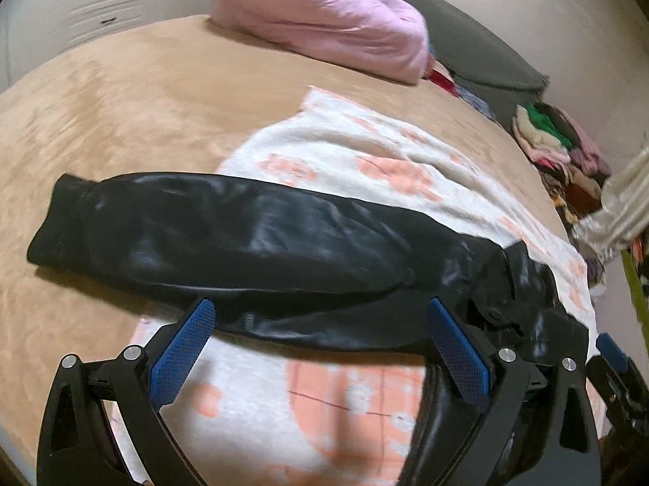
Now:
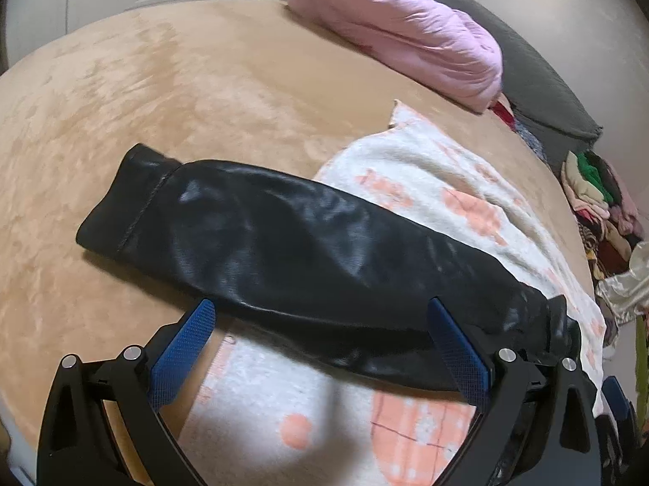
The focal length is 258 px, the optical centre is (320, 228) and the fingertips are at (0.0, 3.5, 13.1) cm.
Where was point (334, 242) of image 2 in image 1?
[230, 222]
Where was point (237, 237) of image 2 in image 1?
[140, 231]
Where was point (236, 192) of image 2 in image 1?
[139, 196]
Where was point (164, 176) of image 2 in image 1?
[83, 195]
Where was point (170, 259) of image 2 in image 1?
[90, 258]
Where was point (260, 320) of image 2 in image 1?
[166, 299]
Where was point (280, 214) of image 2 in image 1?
[179, 207]
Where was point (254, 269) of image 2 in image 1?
[154, 255]
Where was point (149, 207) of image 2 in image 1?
[73, 221]
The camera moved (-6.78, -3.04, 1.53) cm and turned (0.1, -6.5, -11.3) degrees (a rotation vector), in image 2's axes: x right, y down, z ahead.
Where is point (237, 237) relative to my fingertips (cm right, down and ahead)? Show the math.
Same point in image 1: (140, 231)
Lens distortion: too large to triangulate
Depth ≈ 17.2 cm
Right of the camera ≈ -5.7 cm
Down from the camera ≈ 0.7 cm
From the fingertips = (right, down, depth) - fingertips = (-5.7, 0.7, 17.2) - (0.0, 3.5, 13.1) = (-5.7, -2.8, 4.1) cm
Between the fingers? no
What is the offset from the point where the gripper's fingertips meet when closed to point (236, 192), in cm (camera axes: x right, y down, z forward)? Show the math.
Same point in image 1: (139, 196)
Lens distortion: too large to triangulate
Depth ≈ 19.3 cm
Right of the camera ≈ -6.6 cm
Down from the camera ≈ -2.8 cm
From the fingertips = (right, down, depth) - fingertips = (-6.6, -2.8, 19.3) - (0.0, 3.5, 13.1) = (-6.6, -6.3, 6.2) cm
Between the fingers? no
